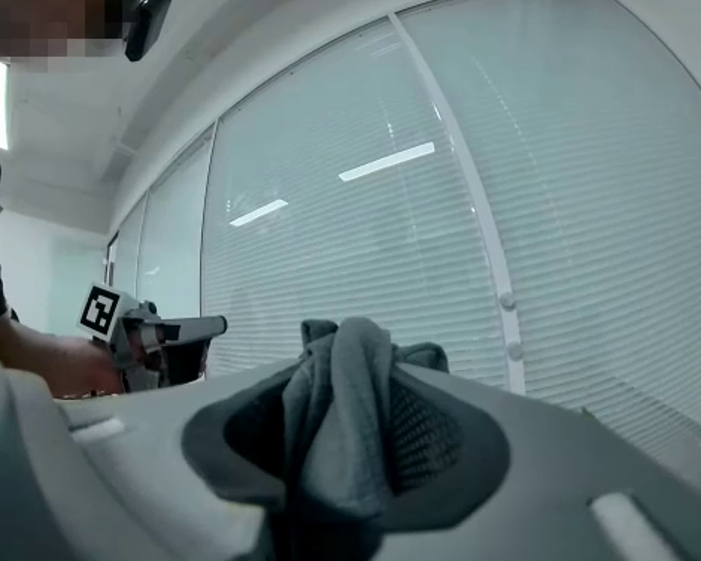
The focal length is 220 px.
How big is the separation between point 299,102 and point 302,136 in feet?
0.679

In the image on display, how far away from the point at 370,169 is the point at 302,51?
83.2cm

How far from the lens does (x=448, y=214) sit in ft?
1.692

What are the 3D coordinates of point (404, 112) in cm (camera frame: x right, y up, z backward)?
(17.1, 51.1, -56.6)

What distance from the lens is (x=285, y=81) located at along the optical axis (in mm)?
807

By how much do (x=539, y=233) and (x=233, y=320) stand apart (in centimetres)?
99.5

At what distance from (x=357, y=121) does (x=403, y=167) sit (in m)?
0.258

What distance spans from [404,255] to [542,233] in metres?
0.335

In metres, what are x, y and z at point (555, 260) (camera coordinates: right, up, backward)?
(0.461, 0.031, -0.404)

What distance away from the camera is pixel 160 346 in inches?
8.79

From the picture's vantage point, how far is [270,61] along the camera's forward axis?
33.05 inches

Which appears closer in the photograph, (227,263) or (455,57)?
(455,57)

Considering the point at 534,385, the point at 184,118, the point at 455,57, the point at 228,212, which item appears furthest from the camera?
the point at 184,118

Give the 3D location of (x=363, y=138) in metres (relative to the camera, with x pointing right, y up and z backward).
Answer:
(0.041, 0.448, -0.623)

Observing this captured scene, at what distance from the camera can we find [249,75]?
0.905 metres

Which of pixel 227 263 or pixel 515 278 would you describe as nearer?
pixel 515 278

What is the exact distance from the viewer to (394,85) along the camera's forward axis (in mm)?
581

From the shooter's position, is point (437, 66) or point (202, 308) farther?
point (202, 308)

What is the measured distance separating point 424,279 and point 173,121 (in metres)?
2.317

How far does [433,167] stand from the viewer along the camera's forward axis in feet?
1.748

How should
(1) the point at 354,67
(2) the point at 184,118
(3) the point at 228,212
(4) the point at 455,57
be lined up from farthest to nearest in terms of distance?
1. (2) the point at 184,118
2. (3) the point at 228,212
3. (1) the point at 354,67
4. (4) the point at 455,57

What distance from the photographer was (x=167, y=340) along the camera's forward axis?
0.224 meters

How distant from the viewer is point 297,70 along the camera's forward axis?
781 mm
